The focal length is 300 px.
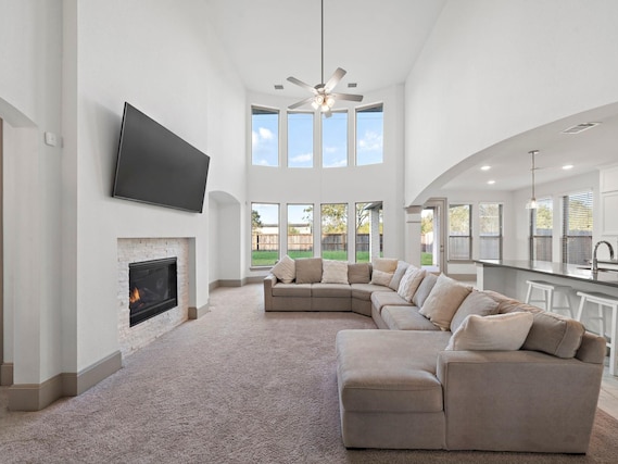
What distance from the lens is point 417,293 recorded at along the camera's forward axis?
374 centimetres

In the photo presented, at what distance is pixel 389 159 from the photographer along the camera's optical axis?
7617mm

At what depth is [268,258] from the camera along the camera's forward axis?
8.20 metres

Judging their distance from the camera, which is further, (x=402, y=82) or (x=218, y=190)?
(x=402, y=82)

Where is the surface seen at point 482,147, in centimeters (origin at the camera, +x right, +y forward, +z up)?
(209, 352, 102)

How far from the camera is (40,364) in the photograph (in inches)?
91.9

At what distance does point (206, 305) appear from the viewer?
4.99 meters

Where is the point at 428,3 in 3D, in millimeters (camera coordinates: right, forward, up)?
(1910, 4703, 3627)

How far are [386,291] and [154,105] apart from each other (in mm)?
4020

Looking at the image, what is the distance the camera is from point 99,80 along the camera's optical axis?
2712 mm

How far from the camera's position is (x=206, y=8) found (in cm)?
492

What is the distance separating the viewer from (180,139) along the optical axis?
3.75 m

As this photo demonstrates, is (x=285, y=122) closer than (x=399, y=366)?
No

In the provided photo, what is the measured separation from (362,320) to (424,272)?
4.01ft

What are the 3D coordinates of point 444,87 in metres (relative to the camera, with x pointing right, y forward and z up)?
(2.18, 4.72, 2.31)

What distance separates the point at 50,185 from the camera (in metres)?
2.41

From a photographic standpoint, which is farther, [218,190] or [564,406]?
[218,190]

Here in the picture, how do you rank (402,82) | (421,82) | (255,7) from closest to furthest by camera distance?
(255,7), (421,82), (402,82)

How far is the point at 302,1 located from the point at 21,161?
4397 millimetres

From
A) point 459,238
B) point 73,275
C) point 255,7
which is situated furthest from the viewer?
point 459,238

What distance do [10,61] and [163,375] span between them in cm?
268

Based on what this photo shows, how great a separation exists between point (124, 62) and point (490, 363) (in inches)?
158

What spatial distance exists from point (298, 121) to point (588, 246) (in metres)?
7.69
